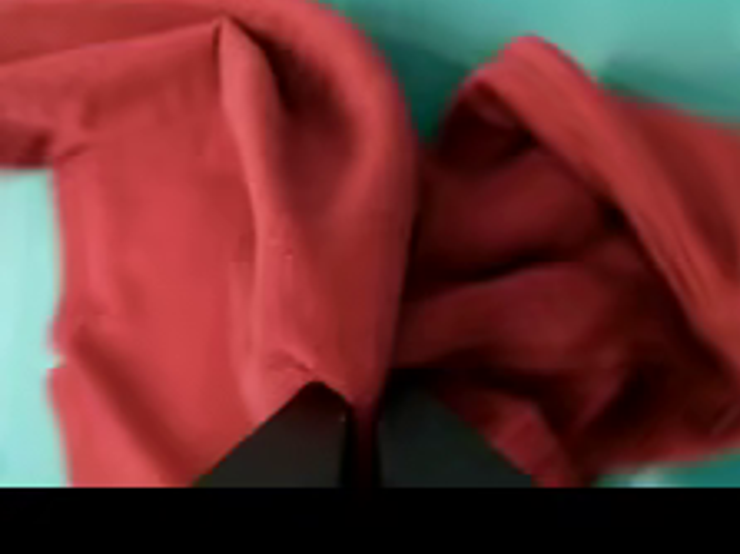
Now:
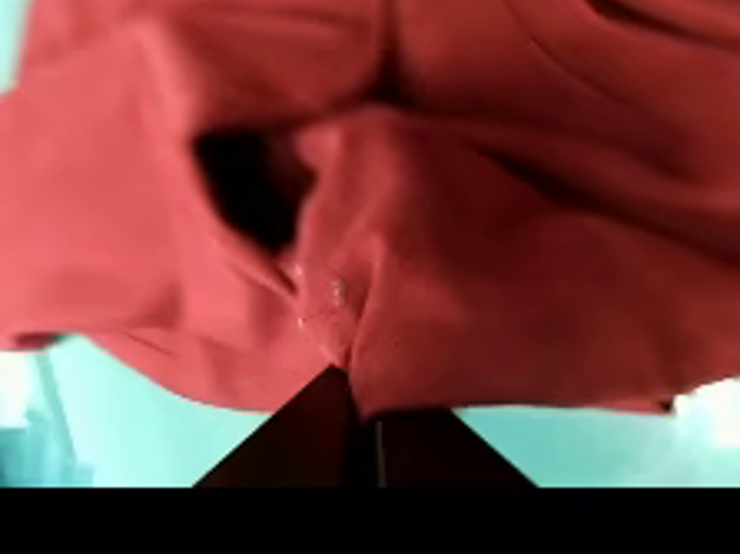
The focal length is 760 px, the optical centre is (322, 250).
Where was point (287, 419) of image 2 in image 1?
on the gripper
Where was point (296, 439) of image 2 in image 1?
on the gripper
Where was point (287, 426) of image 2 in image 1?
on the gripper
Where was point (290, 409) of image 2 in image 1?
on the gripper
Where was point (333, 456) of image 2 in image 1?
on the gripper
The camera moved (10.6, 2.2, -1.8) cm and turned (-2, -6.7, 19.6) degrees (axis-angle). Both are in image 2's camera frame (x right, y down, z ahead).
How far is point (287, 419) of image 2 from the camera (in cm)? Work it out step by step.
Same point in image 1: it moves with the camera, so can't triangulate
Estimated depth: about 12.7 cm
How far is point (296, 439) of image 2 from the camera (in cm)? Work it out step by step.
Same point in image 1: it moves with the camera, so can't triangulate
Estimated depth: about 11.9 cm
